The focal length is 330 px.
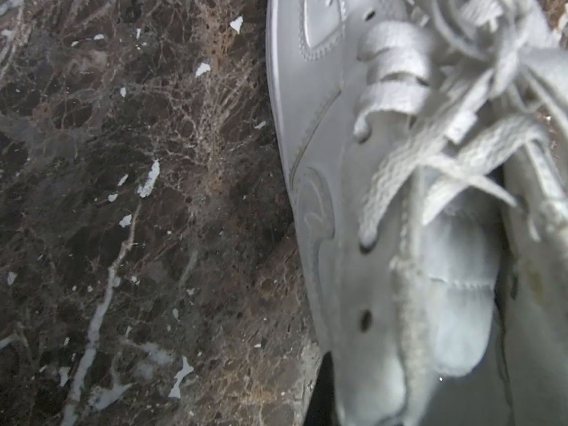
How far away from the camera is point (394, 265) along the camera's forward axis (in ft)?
0.186

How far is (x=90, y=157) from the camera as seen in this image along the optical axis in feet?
0.612

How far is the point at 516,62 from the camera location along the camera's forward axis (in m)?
0.057

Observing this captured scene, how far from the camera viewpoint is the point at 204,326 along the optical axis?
0.182 m

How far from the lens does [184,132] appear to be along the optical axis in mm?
179

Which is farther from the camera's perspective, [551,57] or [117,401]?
[117,401]

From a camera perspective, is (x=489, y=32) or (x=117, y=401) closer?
(x=489, y=32)

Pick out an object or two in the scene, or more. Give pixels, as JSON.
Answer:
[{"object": "white sneaker", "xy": [330, 91]}]

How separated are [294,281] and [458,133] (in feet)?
0.415

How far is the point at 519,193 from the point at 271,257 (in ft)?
0.421

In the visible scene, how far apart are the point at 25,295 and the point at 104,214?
5.2 centimetres

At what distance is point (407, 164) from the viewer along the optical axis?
0.060 m

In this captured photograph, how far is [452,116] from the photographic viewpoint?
59 millimetres

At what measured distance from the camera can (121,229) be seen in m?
0.186

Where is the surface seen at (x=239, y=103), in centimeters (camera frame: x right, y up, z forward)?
(-2.2, 5.3, 17.4)

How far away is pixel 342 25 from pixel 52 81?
0.525 ft

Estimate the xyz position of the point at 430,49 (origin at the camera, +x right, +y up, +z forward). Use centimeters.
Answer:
(3.4, 3.6, 7.1)
